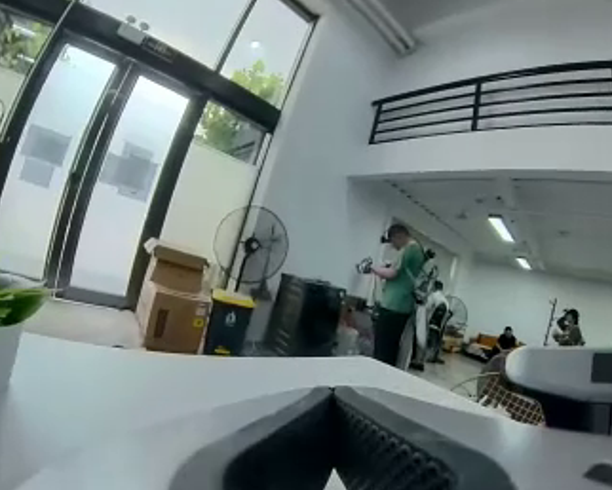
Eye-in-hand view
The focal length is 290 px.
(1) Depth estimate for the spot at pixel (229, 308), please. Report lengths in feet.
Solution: 7.8 feet
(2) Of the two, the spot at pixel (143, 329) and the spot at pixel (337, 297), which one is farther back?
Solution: the spot at pixel (337, 297)
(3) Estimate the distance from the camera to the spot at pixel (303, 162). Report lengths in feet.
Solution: 11.0 feet
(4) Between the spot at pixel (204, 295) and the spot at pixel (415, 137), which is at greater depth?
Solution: the spot at pixel (415, 137)
